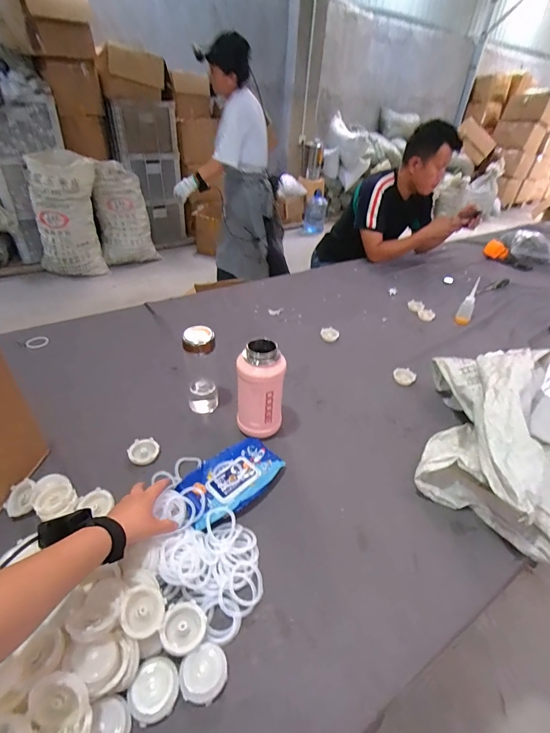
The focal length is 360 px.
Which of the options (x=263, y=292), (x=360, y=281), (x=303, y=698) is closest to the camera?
(x=303, y=698)

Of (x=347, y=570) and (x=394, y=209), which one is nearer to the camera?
(x=347, y=570)

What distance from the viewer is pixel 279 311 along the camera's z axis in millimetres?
1278

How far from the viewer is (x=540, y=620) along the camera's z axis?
1.221 metres

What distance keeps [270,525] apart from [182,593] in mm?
175

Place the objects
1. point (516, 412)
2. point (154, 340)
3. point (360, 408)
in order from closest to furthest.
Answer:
point (516, 412) < point (360, 408) < point (154, 340)

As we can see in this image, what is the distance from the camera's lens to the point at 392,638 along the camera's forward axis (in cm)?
48.9

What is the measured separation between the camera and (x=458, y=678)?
0.979 metres

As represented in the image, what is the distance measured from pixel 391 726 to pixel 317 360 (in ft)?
3.277

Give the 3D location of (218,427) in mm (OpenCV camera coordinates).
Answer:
(-129, 139, 816)

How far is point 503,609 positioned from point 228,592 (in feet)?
4.243

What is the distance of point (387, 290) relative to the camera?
146.6 centimetres

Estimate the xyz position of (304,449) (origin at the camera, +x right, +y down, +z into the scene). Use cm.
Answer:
(6.5, 18.1, 77.9)

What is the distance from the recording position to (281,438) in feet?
2.601

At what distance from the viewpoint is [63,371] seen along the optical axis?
106.1cm

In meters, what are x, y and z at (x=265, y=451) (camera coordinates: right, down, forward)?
(-0.020, 0.171, 0.717)

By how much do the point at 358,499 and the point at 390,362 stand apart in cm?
52.0

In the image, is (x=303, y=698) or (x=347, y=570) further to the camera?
(x=347, y=570)

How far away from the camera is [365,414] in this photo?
0.878 m

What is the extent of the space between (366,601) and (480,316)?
1162 millimetres

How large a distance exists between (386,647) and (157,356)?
3.063 feet

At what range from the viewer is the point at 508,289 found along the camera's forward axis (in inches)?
62.36

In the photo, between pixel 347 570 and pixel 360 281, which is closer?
pixel 347 570
